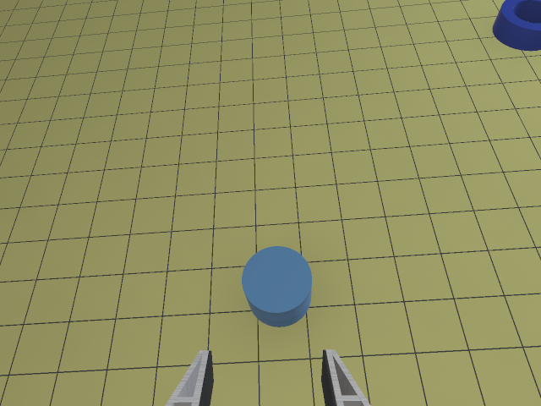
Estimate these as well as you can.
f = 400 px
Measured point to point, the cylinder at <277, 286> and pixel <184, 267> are 2.8 inches apart.
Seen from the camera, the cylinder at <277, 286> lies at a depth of 8.2 inches.
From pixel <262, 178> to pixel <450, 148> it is 5.3 inches.
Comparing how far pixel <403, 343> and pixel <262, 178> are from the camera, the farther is pixel <262, 178>.
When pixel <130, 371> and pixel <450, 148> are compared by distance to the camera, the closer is pixel <130, 371>.
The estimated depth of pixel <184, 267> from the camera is 9.8 inches.
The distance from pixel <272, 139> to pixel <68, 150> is 6.3 inches.
